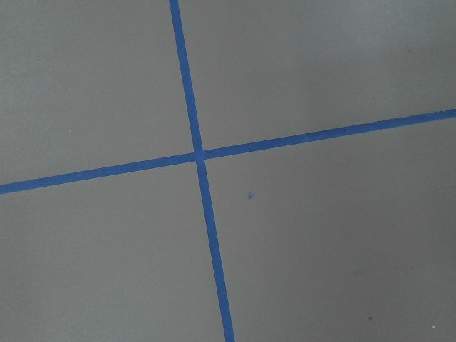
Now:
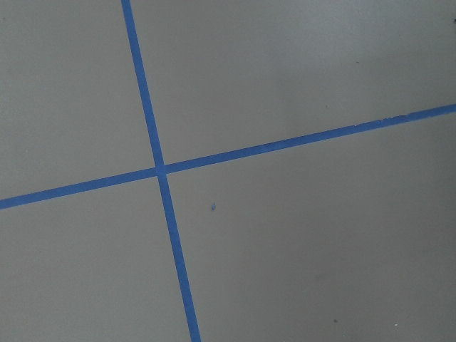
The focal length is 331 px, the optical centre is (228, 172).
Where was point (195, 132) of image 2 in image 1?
[235, 118]
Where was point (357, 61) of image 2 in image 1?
[409, 50]
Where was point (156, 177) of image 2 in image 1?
[194, 162]
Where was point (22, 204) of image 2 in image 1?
[64, 183]
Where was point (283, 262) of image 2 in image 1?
[319, 255]
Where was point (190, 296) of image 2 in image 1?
[224, 282]
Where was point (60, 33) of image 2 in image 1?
[105, 14]
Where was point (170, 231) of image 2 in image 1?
[206, 217]
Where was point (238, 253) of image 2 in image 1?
[273, 243]
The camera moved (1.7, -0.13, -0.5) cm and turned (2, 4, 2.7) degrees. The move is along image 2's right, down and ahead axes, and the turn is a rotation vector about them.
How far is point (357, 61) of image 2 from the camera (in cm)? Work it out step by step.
Match in image 1: (409, 50)
Lens distortion: small
With the camera's turn undone = (409, 50) rotated by (-2, -4, -2.7) degrees = (373, 59)
Parallax in x = 373 - 357 = 16 px
Pixels from centre = 373 - 228 = 145 px
Depth = (focal length * move right - pixels from centre * move ahead) / parallax = (331 * 1.7 - 145 * (-0.5)) / 16 = (562.7 - (-72.5)) / 16 = 635.2 / 16 = 39.7 cm
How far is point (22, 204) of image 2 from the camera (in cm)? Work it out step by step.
Match in image 1: (64, 183)
Lens distortion: small
With the camera's turn undone = (64, 183) rotated by (-2, -4, -2.7) degrees = (35, 204)
Parallax in x = 35 - 22 = 13 px
Pixels from centre = 35 - 228 = -193 px
Depth = (focal length * move right - pixels from centre * move ahead) / parallax = (331 * 1.7 - (-193) * (-0.5)) / 13 = (562.7 - 96.5) / 13 = 466.2 / 13 = 35.9 cm
